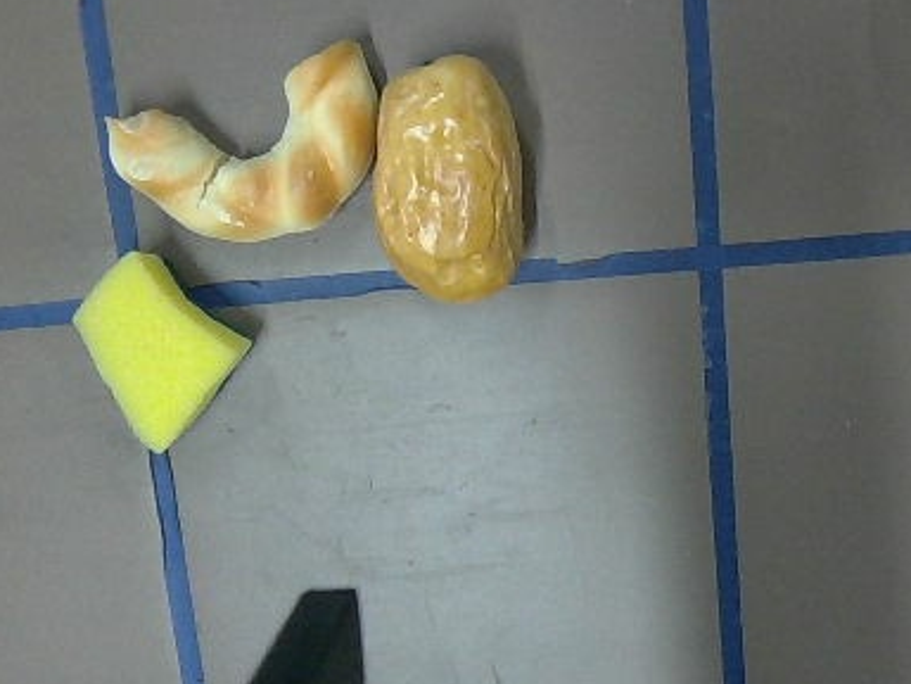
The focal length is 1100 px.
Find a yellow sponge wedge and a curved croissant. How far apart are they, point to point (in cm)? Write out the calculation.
Yellow sponge wedge: at (164, 355), depth ≈ 42.5 cm
Curved croissant: at (288, 188), depth ≈ 41.4 cm
Gap in the image plane ≈ 8.1 cm
Depth gap = 42.5 − 41.4 = 1.1 cm
Straight-line distance = √(gap in the image plane² + depth gap²) = √(8.1² + 1.1²) = 8.2 cm
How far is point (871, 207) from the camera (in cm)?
44.6
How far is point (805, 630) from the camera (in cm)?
46.9
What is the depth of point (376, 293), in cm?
45.2
